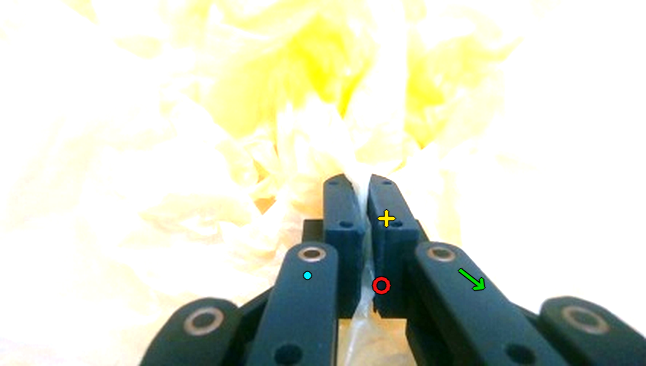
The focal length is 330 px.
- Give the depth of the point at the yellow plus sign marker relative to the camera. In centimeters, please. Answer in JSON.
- {"answer_cm": 8.2}
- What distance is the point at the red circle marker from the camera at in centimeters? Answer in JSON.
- {"answer_cm": 8.2}
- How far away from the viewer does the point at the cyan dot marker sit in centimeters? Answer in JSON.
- {"answer_cm": 6.6}
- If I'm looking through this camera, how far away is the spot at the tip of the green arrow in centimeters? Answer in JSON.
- {"answer_cm": 6.2}
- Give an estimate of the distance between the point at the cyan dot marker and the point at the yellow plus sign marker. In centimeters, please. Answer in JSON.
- {"answer_cm": 2.7}
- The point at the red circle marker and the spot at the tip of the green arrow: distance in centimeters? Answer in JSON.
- {"answer_cm": 2.6}
